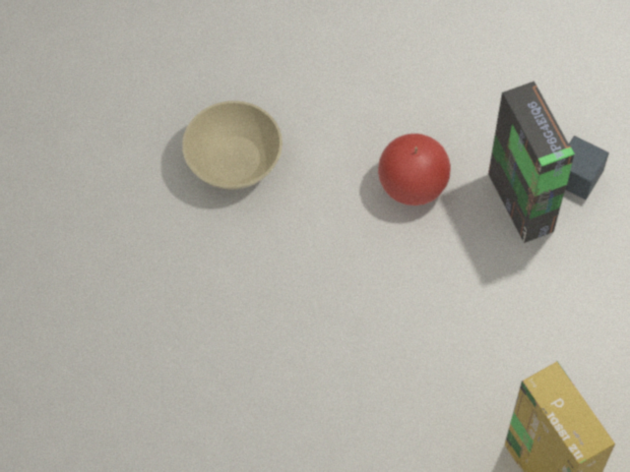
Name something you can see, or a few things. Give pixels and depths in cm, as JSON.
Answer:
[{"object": "box", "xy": [530, 161], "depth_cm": 165.5}]

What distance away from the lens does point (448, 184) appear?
181.4 centimetres

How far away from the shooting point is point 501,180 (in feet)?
5.826

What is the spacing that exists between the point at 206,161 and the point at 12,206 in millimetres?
220

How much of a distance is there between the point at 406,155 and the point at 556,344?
0.256 m

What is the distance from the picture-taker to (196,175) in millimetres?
1823

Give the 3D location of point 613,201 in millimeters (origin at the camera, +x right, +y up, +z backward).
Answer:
(329, 38, -1802)

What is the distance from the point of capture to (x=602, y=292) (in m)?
1.752

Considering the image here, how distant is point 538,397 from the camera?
4.952 feet

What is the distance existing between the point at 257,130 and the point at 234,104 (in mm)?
39

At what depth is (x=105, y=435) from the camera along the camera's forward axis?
1687 millimetres

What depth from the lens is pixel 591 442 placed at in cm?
148.9

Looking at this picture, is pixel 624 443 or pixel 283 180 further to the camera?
pixel 283 180

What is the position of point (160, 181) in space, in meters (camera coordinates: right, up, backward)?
(-0.171, 0.061, -1.820)

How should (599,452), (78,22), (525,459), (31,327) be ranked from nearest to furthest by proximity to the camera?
(599,452)
(525,459)
(31,327)
(78,22)

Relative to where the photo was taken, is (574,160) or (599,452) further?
(574,160)

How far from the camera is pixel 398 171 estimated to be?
5.733ft

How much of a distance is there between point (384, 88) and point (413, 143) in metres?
0.136
